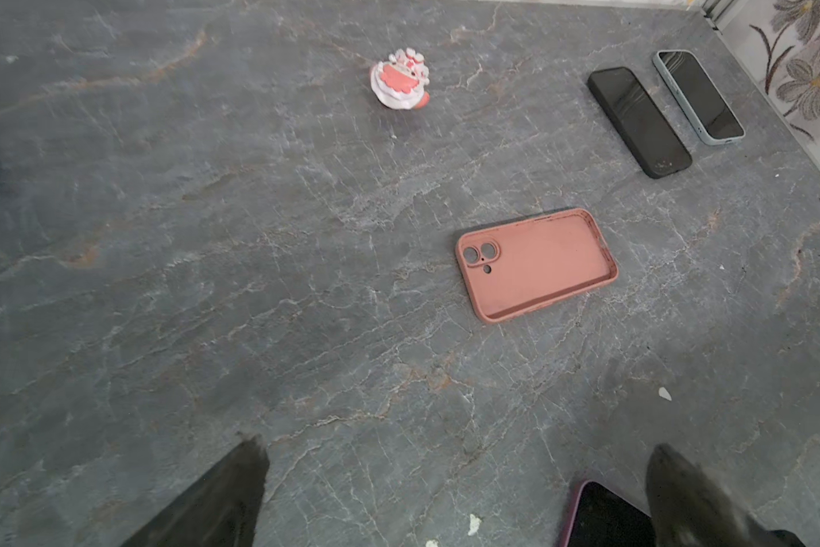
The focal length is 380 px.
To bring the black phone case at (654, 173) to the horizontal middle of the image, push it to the left.
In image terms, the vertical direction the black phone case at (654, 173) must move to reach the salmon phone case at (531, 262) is down.
